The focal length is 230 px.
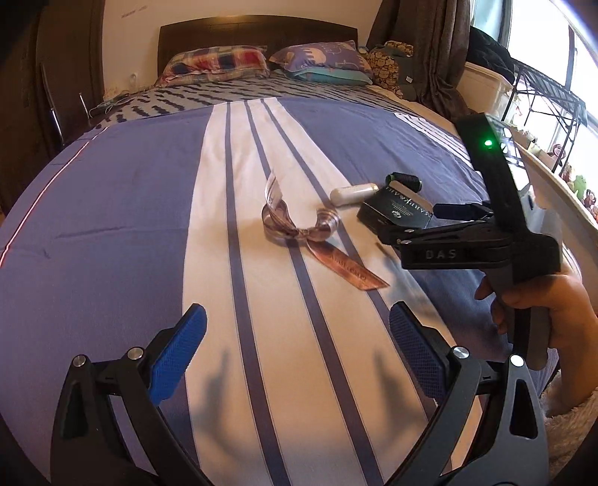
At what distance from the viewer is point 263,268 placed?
188 millimetres

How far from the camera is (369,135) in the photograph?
0.454 meters

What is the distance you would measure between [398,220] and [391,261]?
4.6cm

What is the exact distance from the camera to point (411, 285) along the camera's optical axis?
0.186m

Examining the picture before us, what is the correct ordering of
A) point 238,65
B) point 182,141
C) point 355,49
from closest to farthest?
point 182,141 → point 238,65 → point 355,49

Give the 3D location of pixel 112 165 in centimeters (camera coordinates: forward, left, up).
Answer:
(30.2, 34.4, 13.9)

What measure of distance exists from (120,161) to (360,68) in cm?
150.2

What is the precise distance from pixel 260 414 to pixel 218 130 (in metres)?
0.466

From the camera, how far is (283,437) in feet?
0.325

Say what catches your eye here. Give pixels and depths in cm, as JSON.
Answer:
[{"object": "curled ribbon", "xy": [316, 233], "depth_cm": 19.7}]

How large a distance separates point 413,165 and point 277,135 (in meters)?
0.260

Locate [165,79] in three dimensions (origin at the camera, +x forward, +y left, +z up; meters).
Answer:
(0.890, 0.755, 0.913)

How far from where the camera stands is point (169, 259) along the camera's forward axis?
18.4cm

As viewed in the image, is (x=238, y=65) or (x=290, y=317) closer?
(x=290, y=317)

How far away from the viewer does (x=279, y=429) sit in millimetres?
102

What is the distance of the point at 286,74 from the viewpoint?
1.090 meters

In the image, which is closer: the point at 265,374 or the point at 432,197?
the point at 265,374

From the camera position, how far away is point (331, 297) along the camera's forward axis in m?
0.174
